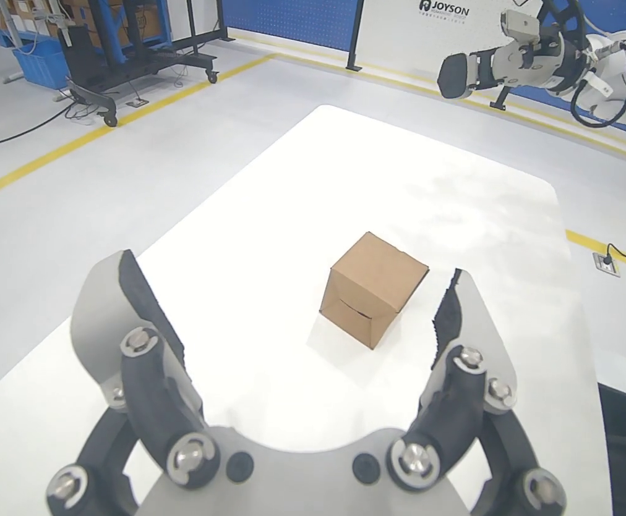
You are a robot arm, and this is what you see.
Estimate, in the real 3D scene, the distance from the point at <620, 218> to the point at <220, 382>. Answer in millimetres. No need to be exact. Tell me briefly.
They're about 2447 millimeters apart.

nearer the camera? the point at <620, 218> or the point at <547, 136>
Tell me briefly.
the point at <620, 218>

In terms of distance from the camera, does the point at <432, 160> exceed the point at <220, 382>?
yes

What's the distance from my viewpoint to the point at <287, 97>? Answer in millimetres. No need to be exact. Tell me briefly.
2340 millimeters, roughly.

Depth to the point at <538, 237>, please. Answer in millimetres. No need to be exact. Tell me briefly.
It's roughly 528 millimeters from the lens.

